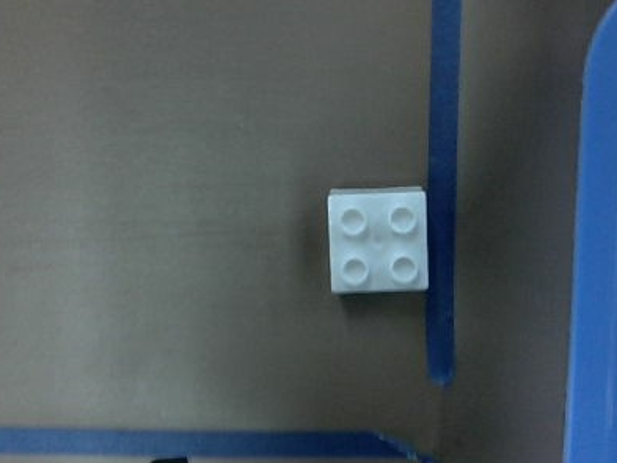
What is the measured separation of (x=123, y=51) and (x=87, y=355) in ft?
0.341

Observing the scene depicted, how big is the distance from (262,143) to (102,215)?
5.9 cm

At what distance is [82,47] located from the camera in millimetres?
241

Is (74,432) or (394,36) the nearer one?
(394,36)

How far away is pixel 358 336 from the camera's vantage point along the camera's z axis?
24.8 cm

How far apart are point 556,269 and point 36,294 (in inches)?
6.91

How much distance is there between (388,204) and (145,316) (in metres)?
0.092

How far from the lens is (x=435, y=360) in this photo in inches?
9.73

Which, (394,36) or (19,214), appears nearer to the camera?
(394,36)

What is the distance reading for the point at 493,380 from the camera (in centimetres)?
24.6

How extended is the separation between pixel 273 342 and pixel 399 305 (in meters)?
0.045

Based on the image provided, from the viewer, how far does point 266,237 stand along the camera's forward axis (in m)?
0.246

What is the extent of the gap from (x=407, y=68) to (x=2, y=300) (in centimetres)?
15.8

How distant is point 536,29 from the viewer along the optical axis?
0.226 m

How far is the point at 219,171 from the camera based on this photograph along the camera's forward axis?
244mm

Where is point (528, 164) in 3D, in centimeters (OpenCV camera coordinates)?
(7.2, -2.2, 23.3)

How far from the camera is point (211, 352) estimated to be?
25.3 cm

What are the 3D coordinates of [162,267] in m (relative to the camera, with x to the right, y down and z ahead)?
(-0.049, 0.012, 0.251)

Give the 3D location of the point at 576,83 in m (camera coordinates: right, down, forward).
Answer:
(0.087, -0.048, 0.228)

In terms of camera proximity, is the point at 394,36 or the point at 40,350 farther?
the point at 40,350

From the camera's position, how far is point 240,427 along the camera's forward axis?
256mm
